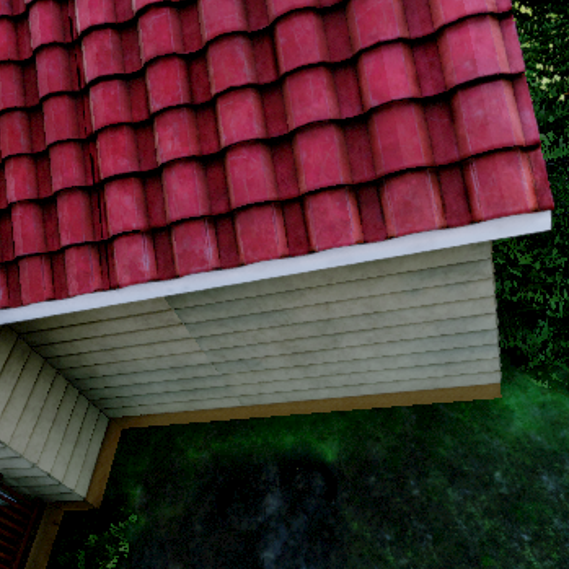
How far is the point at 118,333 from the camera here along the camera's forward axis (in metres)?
5.65

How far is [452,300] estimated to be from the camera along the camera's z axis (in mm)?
4939

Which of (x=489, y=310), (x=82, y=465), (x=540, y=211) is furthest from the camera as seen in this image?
(x=82, y=465)

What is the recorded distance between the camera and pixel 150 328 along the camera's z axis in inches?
218

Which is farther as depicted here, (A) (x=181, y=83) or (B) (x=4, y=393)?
(B) (x=4, y=393)

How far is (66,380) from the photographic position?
6.44 meters

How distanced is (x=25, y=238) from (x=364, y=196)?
2902 mm

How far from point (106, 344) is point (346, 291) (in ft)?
9.25

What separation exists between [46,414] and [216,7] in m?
4.85

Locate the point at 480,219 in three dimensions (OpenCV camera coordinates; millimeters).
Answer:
(1255, -437, 3490)

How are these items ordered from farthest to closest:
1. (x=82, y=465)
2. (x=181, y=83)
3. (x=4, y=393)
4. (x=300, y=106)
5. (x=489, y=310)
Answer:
(x=82, y=465)
(x=4, y=393)
(x=489, y=310)
(x=181, y=83)
(x=300, y=106)

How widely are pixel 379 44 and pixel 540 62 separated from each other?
8104mm

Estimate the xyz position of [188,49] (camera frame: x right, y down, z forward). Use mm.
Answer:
(-770, -1868, 3964)

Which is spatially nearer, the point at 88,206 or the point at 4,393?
the point at 88,206

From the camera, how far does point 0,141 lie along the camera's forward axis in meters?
4.40

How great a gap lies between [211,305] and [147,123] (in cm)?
192

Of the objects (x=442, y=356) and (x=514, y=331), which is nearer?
(x=442, y=356)

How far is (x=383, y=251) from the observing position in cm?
384

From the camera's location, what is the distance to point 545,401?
6046 mm

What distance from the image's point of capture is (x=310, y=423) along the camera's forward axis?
6.69 meters

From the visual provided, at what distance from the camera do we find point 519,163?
3.41m

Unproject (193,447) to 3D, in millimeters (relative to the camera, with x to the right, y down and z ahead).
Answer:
(-1231, 2123, 6952)

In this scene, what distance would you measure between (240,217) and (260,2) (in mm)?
1643
